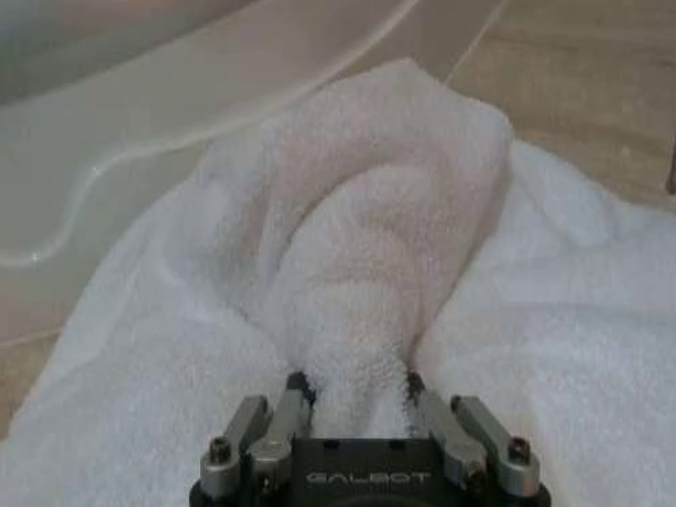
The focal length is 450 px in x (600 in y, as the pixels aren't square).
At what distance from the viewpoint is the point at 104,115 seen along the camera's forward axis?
1.048 ft

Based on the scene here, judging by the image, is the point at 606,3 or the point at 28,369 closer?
the point at 28,369

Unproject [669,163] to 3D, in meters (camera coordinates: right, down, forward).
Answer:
(0.280, -0.057, 0.379)

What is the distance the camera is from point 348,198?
0.204 meters

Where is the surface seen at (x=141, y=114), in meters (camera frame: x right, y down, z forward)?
(-0.145, -0.078, 0.328)

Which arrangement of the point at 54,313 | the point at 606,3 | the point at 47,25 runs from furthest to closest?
the point at 606,3 → the point at 54,313 → the point at 47,25

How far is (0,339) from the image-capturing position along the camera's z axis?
13.98 inches

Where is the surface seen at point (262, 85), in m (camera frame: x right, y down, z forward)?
(-0.060, -0.102, 0.357)

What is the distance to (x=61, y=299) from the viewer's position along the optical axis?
0.350 metres

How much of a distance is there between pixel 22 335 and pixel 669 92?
0.604 metres

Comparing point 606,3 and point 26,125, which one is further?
point 606,3

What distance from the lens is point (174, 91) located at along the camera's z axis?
1.088 ft

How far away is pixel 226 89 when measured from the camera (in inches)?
13.62

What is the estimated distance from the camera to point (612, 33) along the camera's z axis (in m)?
0.508

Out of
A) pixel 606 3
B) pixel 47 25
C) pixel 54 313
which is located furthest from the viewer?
pixel 606 3

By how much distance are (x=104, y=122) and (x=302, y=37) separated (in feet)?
0.526

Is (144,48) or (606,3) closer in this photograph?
(144,48)

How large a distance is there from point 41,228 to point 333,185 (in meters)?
0.249

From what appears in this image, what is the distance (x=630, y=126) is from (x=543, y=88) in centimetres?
8.5

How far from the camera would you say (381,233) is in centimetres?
20.1

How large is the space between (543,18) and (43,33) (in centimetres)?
52.5

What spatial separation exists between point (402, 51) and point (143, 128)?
25.3 centimetres

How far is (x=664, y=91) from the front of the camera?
43.7 centimetres
